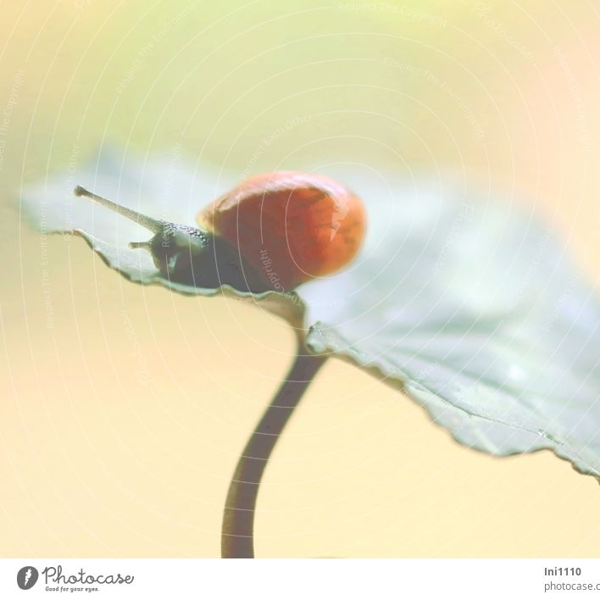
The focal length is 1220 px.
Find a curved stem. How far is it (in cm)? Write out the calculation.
Location: (260, 457)
Opposite edges: (223, 557), (304, 348)
Apparent size = sqrt((304 - 223)^2 + (557 - 348)^2) = 224 px
Actual size: about 2.2 cm
Depth = focal length * actual size / apparent size = 1220 * 2.2 / 224 = 12.0 cm
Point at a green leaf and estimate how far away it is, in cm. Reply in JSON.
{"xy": [424, 309], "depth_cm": 11.9}
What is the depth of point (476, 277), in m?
0.120
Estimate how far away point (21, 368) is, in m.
0.116
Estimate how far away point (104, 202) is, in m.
0.116
